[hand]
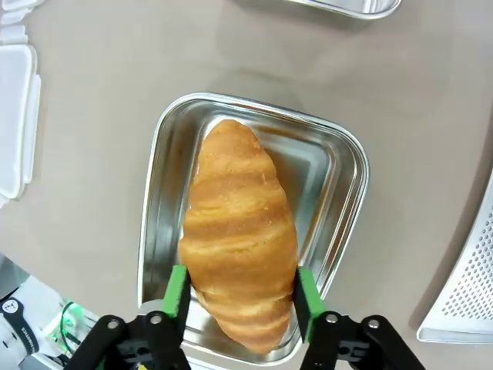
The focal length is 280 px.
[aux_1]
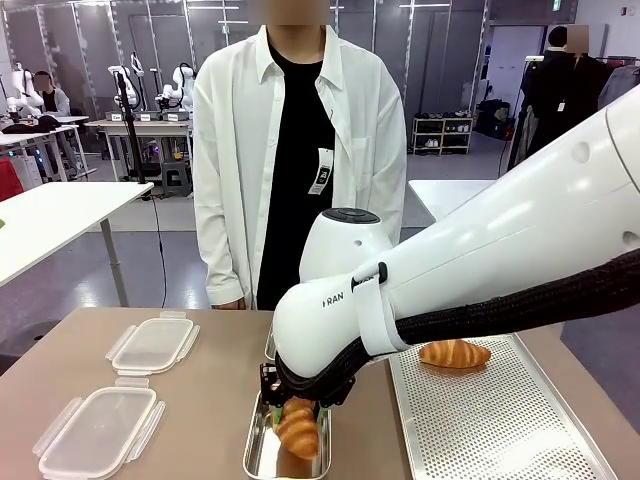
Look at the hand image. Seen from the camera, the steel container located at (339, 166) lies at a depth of 19.8 cm.
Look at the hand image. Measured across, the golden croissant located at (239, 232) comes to 5.3 cm.
